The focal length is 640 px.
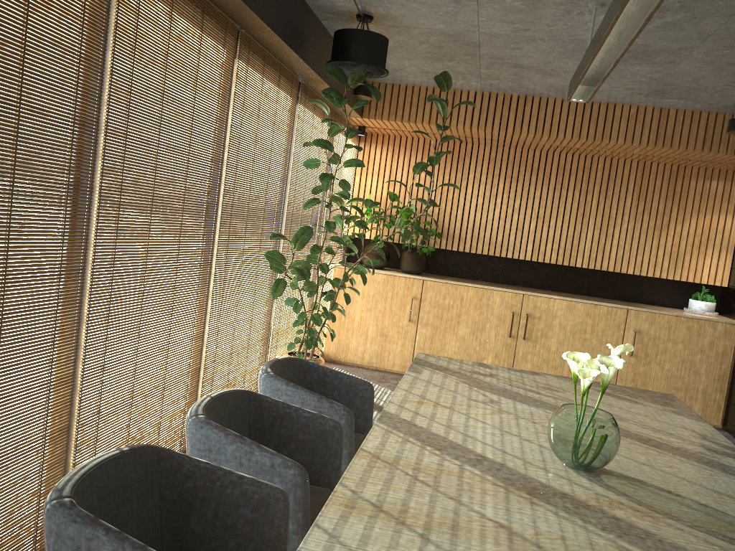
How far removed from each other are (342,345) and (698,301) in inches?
174

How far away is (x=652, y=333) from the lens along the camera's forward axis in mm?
7526

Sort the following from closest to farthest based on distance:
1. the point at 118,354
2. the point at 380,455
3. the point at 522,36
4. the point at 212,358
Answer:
the point at 380,455 → the point at 118,354 → the point at 212,358 → the point at 522,36

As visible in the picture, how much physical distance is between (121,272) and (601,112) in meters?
5.58

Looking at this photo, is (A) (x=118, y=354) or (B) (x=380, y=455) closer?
(B) (x=380, y=455)

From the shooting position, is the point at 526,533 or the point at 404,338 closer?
the point at 526,533

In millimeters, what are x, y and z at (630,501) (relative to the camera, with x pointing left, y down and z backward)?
(-987, 850, -2389)

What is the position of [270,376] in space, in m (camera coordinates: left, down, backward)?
(0.55, 0.57, -3.60)

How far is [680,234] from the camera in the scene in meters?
7.97

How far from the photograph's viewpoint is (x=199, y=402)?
9.47 ft

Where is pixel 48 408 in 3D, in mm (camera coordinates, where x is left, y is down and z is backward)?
(1487, 620, -2966)

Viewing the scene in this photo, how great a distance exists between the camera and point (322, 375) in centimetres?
410

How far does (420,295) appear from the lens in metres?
8.01

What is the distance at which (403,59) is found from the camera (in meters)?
6.32

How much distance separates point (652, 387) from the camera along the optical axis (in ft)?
24.8

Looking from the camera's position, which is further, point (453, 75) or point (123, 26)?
point (453, 75)

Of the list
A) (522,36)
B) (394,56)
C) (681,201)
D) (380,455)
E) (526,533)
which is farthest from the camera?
(681,201)

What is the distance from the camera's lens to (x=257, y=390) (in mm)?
5919

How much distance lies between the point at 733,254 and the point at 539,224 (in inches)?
93.2

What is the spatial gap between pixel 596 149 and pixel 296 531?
20.7 ft

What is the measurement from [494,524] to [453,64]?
512cm

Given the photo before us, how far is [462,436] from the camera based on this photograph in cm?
291

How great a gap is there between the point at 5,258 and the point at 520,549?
2.21 meters
